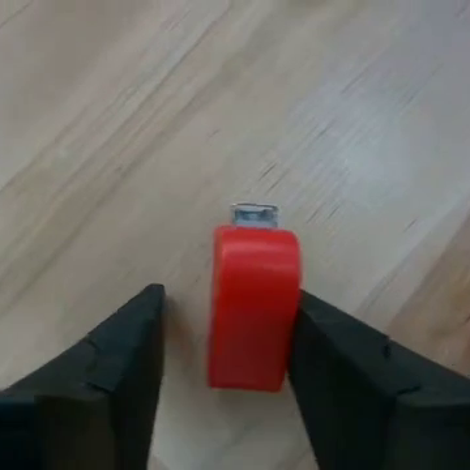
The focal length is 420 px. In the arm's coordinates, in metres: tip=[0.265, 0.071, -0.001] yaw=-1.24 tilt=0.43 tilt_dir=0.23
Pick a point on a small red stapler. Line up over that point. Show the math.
Small red stapler: pixel (255, 307)
Where the gripper would land: (222, 312)
Offset right in the picture: about 0.003 m
Offset up in the picture: about 0.003 m
Picture right, in the arm's axes = (cos(yaw), sin(yaw)) = (cos(-1.24), sin(-1.24)) = (0.325, -0.946)
Picture up, in the arm's axes = (-sin(yaw), cos(yaw)) = (0.946, 0.325)
Move = offset right * picture right + offset up * picture up = 0.003 * (0.325, -0.946) + 0.003 * (0.946, 0.325) = (0.004, -0.002) m
Target = tip + move = (0.265, 0.071) + (0.004, -0.002) = (0.269, 0.069) m
Distance to move = sqrt(0.004^2 + (-0.002)^2) = 0.004 m
Lined up to begin with (within 0.02 m)? 0.004 < 0.02, so yes
